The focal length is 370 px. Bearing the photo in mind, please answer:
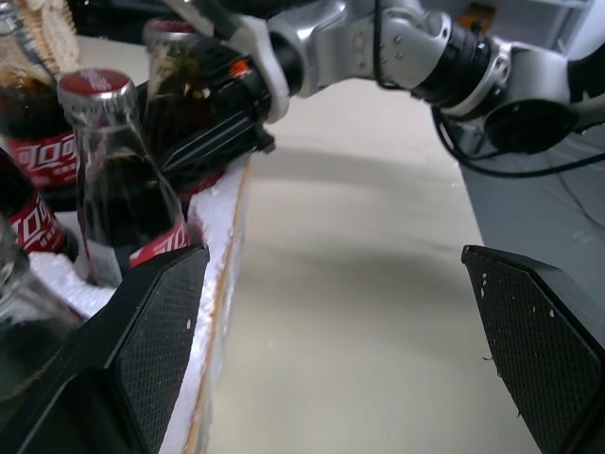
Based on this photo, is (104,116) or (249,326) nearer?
(104,116)

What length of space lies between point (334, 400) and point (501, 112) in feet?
0.81

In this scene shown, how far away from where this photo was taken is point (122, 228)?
0.17 m

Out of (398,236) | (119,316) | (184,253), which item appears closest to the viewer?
(119,316)

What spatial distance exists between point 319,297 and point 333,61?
179 millimetres

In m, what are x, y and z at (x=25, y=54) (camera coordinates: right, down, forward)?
(-0.155, -0.098, 0.205)

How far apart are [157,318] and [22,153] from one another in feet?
0.75

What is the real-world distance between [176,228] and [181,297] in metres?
0.12

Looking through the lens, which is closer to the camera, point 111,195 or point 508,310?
point 508,310

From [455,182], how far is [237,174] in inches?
12.43

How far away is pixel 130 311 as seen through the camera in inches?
2.52

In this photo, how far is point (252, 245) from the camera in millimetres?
333

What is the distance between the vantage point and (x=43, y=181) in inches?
9.33

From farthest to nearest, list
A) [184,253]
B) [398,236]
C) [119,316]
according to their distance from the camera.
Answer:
[398,236]
[184,253]
[119,316]

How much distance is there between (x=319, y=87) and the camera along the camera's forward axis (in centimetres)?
28.0

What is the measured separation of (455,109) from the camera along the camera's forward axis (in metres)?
0.30

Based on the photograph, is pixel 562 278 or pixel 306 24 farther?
pixel 306 24

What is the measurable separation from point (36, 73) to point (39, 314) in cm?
18.1

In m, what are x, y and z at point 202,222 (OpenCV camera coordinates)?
(-0.056, -0.004, 0.211)

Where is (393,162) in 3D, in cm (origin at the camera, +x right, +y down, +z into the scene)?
(11.5, -8.5, 47.1)

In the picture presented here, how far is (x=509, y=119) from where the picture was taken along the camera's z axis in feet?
0.95

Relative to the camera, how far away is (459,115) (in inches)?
11.95

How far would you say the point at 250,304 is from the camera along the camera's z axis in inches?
11.39
